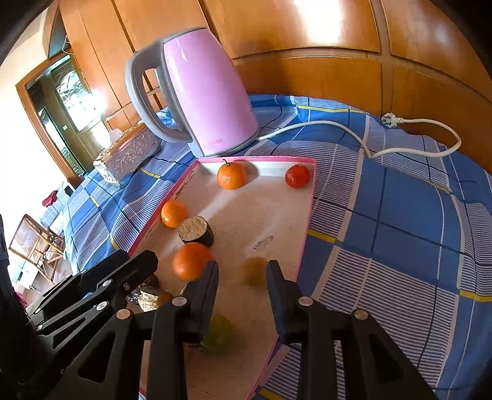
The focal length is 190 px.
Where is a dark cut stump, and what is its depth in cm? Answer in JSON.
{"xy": [197, 231], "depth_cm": 19.4}
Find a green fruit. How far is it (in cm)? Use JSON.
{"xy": [220, 332], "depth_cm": 12.2}
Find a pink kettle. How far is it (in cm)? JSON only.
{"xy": [200, 98], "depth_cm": 24.8}
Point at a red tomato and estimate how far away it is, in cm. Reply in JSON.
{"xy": [297, 175], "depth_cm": 21.7}
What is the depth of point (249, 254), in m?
0.19
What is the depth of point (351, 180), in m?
0.22
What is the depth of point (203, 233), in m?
0.19
